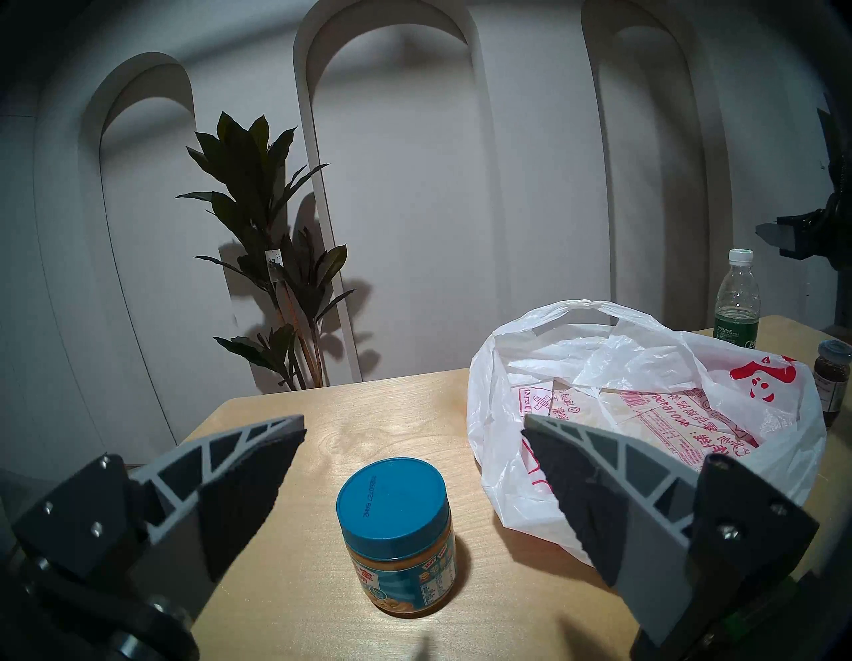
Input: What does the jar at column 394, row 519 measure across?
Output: ~67mm
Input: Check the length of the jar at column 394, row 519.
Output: ~106mm
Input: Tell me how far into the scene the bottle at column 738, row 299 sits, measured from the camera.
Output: ~346mm
